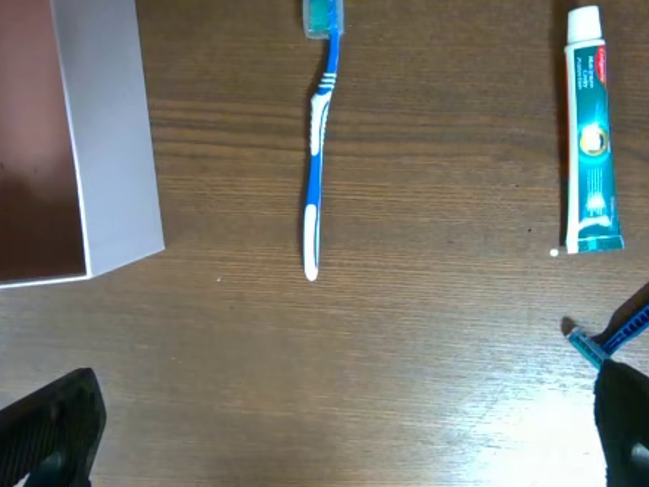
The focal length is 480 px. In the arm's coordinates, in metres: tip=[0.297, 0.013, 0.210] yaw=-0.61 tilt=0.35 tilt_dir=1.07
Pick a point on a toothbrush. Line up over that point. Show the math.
Toothbrush: at (324, 15)
Where the gripper would land: (346, 246)
Gap right in the picture ≈ -0.015 m
Gap up in the picture ≈ 0.143 m
Picture right, in the arm's axes = (cos(yaw), sin(yaw)) = (cos(-0.61), sin(-0.61)) = (0.820, -0.573)
Picture up, in the arm's axes = (-sin(yaw), cos(yaw)) = (0.573, 0.820)
Move = gap right × picture right + gap up × picture up = -0.015 × (0.820, -0.573) + 0.143 × (0.573, 0.820) = (0.070, 0.126) m
Goal = tip + move = (0.297, 0.013) + (0.070, 0.126) = (0.367, 0.139) m
Distance to move = √(0.070² + 0.126²) = 0.144 m
Lined up before the move (within 0.02 m)? 0.144 ≥ 0.02, so no
